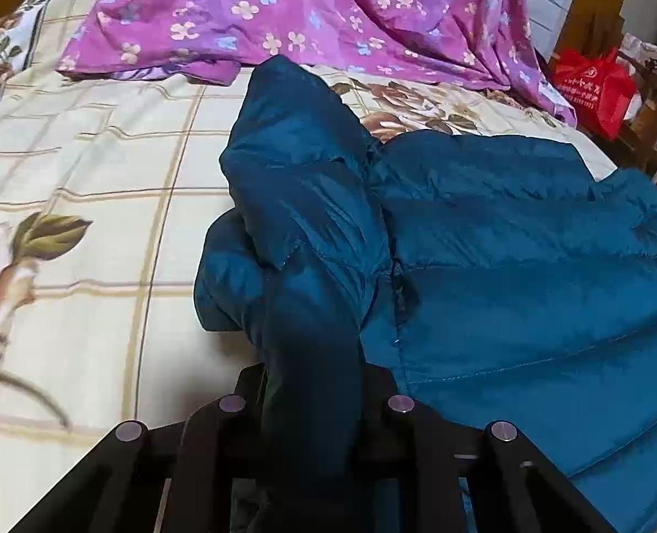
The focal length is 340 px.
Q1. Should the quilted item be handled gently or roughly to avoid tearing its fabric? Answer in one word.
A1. Gently

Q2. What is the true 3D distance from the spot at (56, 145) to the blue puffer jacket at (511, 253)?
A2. 42.1 cm.

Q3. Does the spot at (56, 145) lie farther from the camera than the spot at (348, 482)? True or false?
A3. True.

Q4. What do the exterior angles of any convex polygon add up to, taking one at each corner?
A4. 360 degrees

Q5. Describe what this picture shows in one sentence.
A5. A black gripper is at a blue padded garment lying on a cream patterned sheet, with a purple floral cloth and a red bag behind it.

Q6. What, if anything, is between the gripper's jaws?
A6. Part of a blue quilted garment

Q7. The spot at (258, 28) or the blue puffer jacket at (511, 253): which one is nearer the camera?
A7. The blue puffer jacket at (511, 253).

